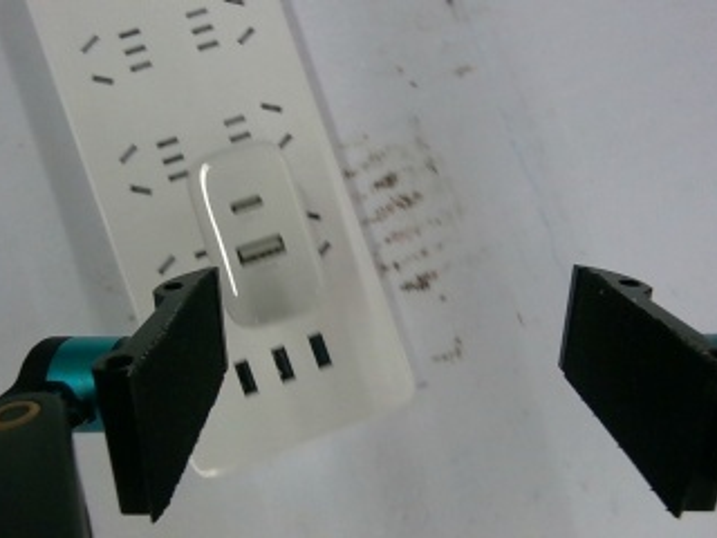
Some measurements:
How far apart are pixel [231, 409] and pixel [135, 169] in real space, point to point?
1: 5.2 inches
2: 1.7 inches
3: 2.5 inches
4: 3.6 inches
4
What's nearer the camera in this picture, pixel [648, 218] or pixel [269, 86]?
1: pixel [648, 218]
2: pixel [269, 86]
2
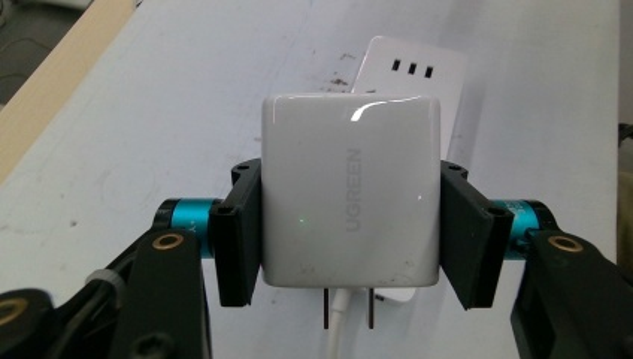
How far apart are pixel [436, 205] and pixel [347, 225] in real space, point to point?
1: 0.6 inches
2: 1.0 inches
2
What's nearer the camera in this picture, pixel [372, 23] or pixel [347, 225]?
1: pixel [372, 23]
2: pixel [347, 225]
2
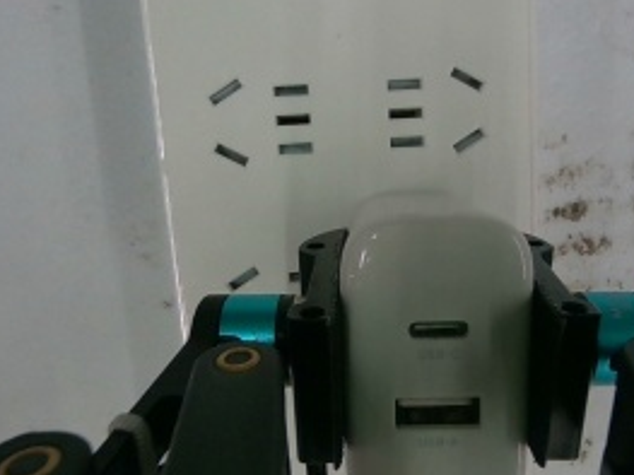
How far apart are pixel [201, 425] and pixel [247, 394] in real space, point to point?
0.3 inches
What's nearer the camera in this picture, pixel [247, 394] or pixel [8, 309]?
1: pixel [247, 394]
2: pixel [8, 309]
1
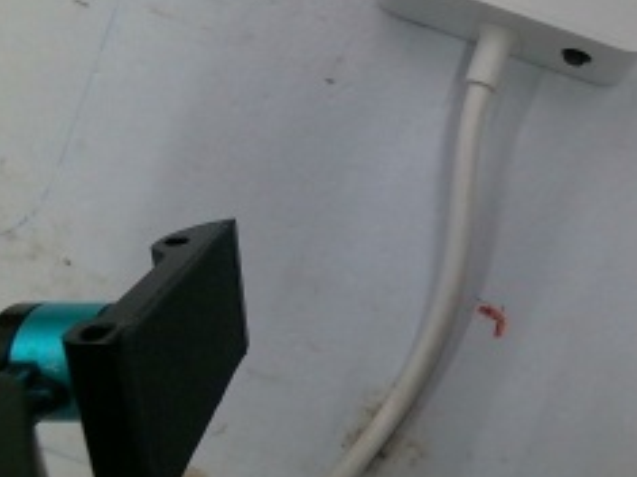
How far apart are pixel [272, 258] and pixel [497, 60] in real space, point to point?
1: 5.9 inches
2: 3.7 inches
2
